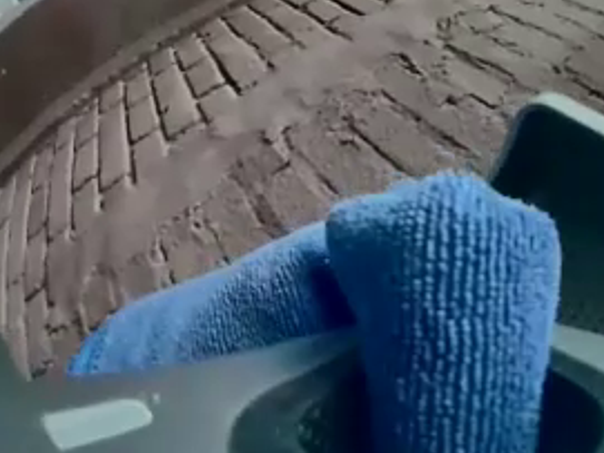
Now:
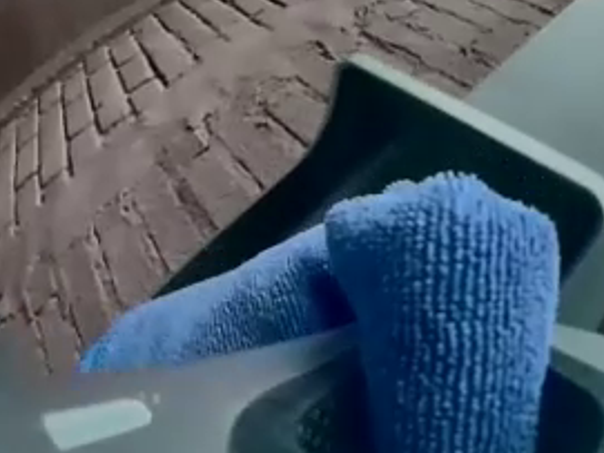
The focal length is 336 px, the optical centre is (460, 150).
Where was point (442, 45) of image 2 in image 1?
[533, 62]
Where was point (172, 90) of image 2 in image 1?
[246, 98]
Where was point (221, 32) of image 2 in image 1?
[296, 39]
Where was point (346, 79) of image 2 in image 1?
[534, 124]
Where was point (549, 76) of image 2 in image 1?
out of view
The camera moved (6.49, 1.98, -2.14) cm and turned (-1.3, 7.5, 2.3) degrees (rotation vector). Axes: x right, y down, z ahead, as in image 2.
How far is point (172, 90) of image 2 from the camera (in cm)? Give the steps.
In image 1: (246, 98)
Lens distortion: too large to triangulate
Depth by eye ~ 41.7 cm
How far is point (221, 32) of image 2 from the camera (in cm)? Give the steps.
In image 1: (296, 39)
Lens distortion: too large to triangulate
Depth by eye ~ 51.0 cm
